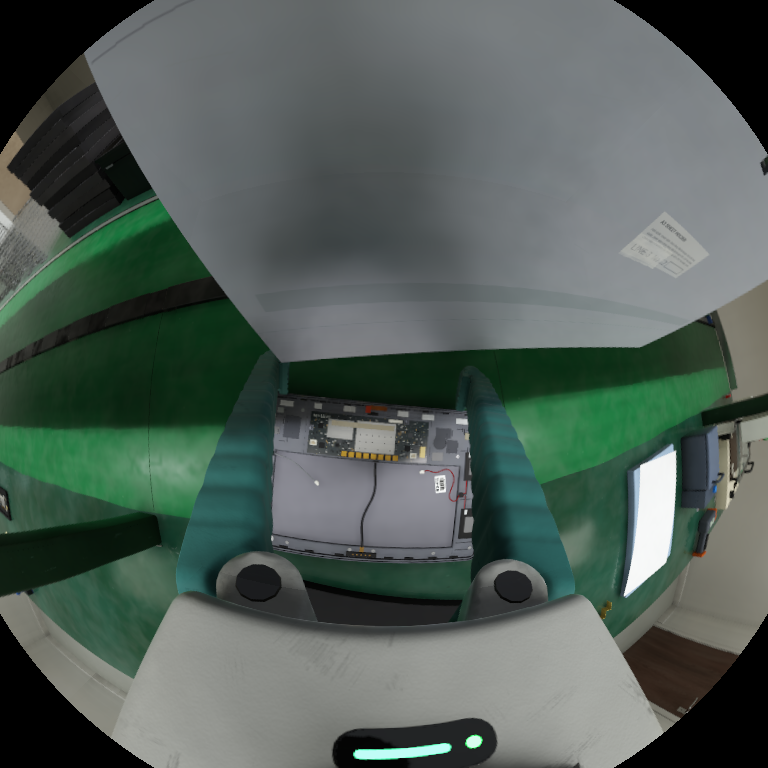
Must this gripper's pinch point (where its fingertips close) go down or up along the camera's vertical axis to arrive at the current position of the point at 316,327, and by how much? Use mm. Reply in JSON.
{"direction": "up", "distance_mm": 22}

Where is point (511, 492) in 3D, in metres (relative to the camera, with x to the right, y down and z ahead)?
(0.046, 0.039, 0.084)

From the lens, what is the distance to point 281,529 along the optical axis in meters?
0.277

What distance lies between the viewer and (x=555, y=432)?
361 mm

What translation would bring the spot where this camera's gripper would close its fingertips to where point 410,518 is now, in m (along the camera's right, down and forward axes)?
(0.043, 0.171, -0.008)

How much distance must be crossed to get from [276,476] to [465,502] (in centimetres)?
23.2

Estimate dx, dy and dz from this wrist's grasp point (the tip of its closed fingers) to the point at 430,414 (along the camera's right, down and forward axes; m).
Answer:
(0.068, 0.047, 0.022)

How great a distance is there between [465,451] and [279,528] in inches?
9.77

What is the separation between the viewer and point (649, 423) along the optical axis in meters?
0.389

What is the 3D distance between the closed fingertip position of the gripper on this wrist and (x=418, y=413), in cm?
7.3

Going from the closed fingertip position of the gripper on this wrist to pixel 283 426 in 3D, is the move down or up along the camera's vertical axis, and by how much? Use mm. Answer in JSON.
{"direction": "down", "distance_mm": 60}

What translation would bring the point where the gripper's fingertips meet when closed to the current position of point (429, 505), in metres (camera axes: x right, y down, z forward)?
(0.066, 0.156, -0.002)

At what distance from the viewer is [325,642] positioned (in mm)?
24

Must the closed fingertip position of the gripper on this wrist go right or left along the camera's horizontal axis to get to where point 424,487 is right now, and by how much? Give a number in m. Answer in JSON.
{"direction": "right", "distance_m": 0.060}

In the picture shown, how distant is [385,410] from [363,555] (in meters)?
0.179

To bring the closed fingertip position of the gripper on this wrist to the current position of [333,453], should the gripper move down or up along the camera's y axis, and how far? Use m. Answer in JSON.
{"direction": "down", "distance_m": 0.090}

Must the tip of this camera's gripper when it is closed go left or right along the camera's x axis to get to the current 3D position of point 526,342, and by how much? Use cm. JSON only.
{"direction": "right", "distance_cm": 13.1}

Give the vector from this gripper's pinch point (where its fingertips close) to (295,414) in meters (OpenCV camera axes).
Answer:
(-0.095, 0.046, 0.007)

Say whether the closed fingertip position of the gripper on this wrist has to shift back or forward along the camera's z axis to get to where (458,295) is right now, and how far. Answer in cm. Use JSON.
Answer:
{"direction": "back", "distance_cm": 17.6}

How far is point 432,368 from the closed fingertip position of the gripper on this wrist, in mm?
100
